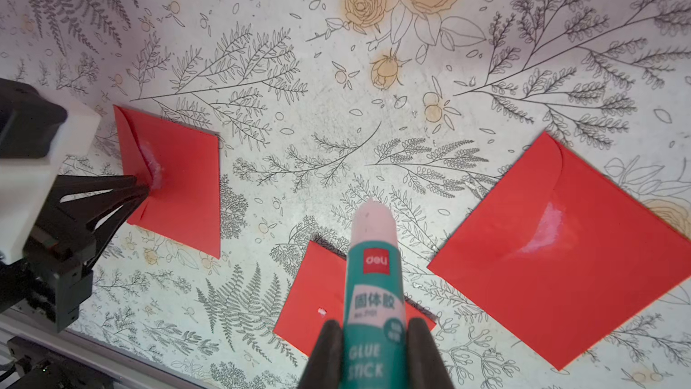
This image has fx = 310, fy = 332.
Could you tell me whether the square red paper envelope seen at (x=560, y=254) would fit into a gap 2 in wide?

No

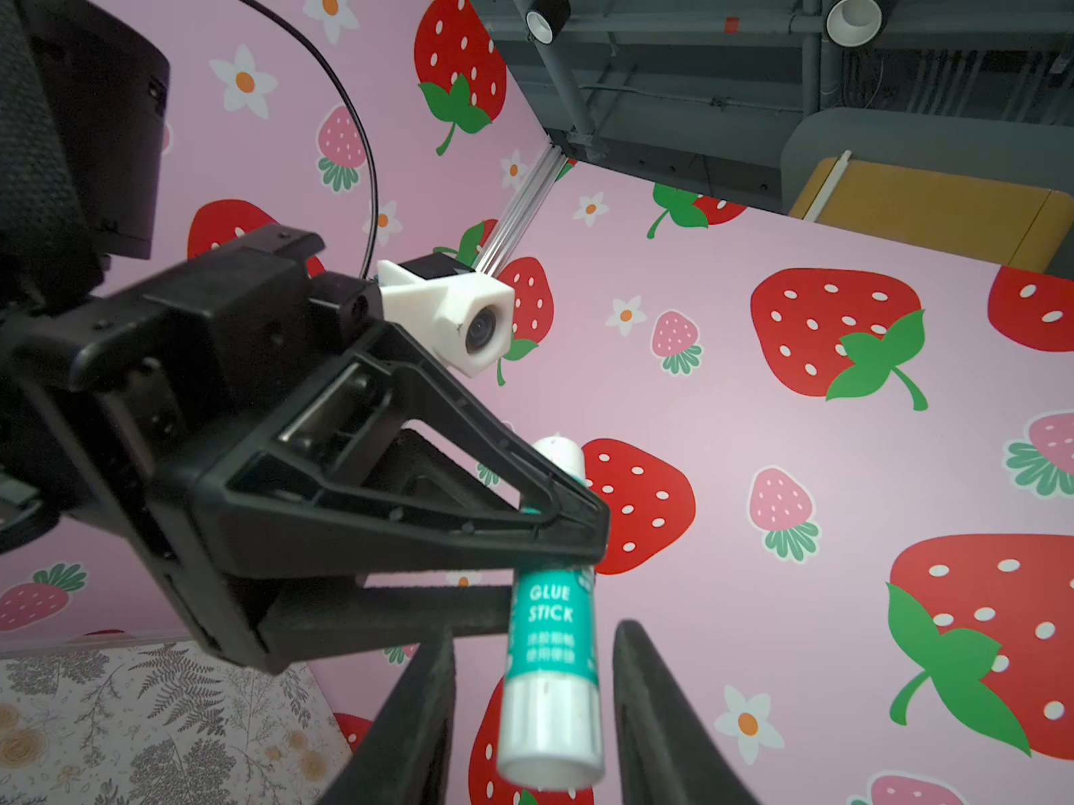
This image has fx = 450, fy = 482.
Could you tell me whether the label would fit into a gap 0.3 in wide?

No

